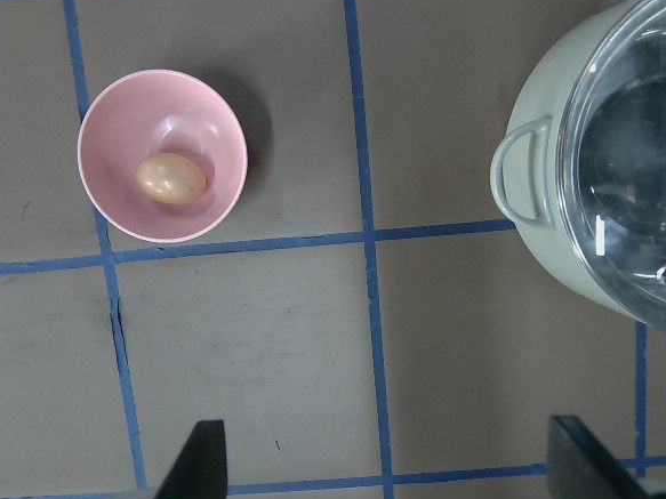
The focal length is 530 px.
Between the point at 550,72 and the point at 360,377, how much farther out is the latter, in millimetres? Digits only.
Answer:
124
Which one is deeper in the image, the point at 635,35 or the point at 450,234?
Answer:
point at 450,234
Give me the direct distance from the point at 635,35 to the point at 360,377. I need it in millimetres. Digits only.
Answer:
346
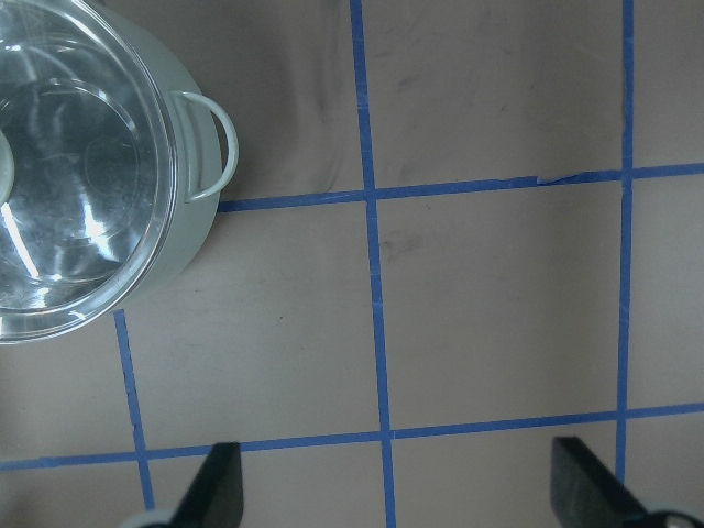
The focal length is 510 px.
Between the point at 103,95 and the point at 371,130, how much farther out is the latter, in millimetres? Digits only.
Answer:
62
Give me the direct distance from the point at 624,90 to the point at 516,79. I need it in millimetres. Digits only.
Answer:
98
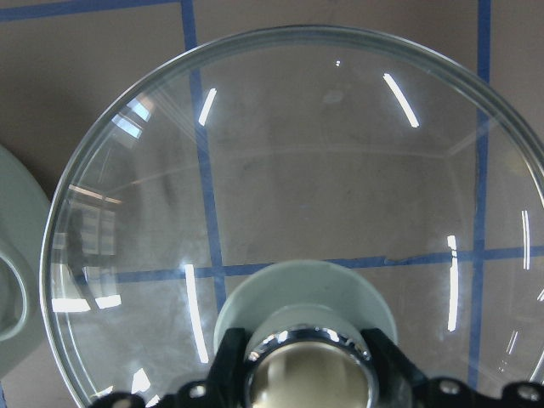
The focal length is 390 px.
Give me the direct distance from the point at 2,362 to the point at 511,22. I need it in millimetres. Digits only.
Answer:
480
